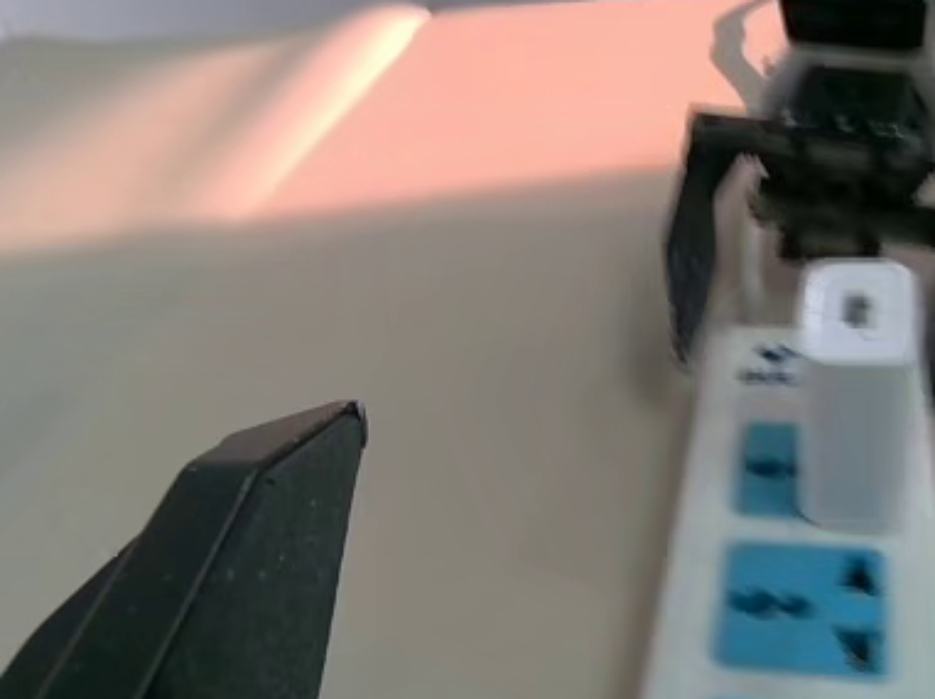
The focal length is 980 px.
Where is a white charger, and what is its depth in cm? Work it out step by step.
Pixel: (860, 317)
Edges: (860, 261), (860, 530)
Span in pixels = 530 − 261 = 269 px
Actual span ≈ 6.5 cm
Depth = focal length × actual span / span in pixels = 980 × 6.5 / 269 = 23.7 cm
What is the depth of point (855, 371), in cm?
20.9
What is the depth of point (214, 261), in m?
0.46
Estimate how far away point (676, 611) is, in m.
0.22
